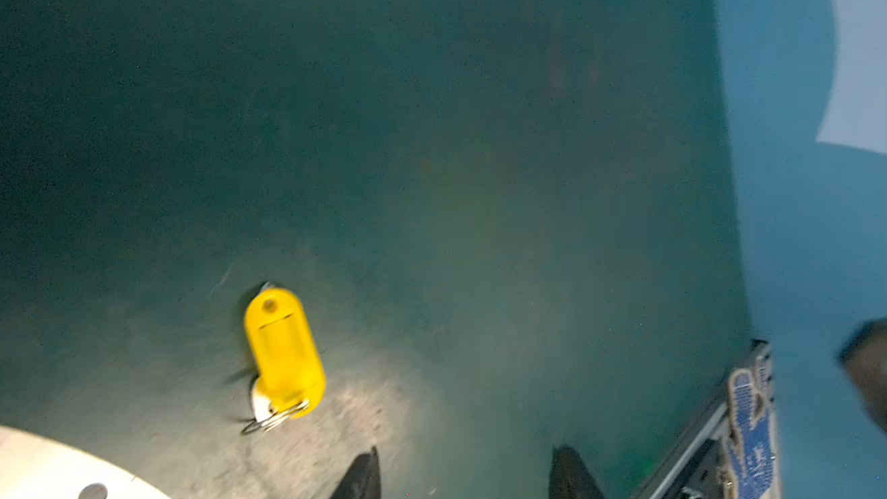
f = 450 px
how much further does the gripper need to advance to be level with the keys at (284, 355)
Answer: 3.2 inches
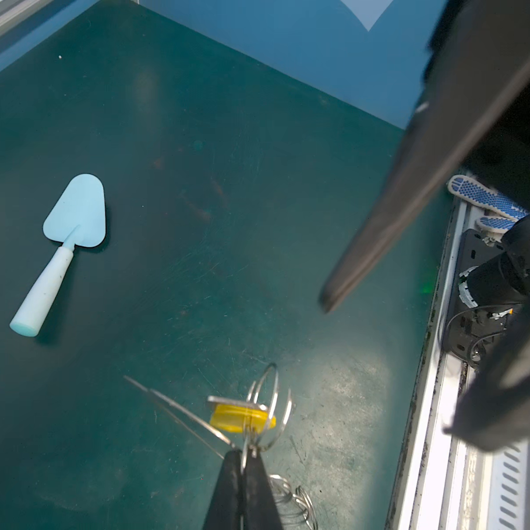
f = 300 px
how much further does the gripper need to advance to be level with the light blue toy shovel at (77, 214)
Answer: 12.3 inches
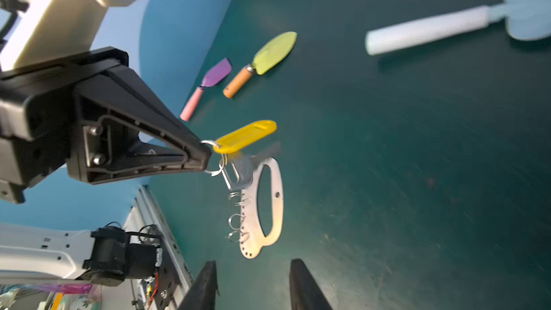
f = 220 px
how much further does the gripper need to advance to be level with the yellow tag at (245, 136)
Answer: 2.8 inches
